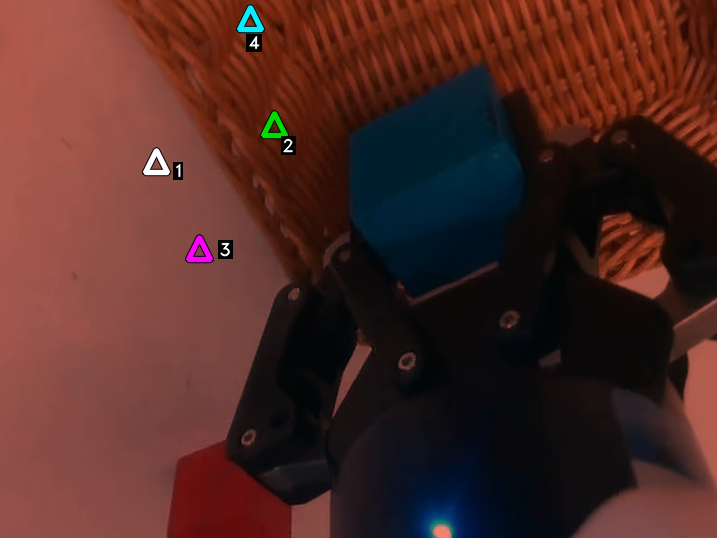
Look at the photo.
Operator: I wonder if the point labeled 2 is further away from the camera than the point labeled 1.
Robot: no
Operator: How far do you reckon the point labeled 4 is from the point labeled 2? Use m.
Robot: 0.035m
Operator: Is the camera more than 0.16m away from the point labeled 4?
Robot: yes
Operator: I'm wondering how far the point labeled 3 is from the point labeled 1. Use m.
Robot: 0.047m
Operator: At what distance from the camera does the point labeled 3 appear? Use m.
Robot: 0.349m
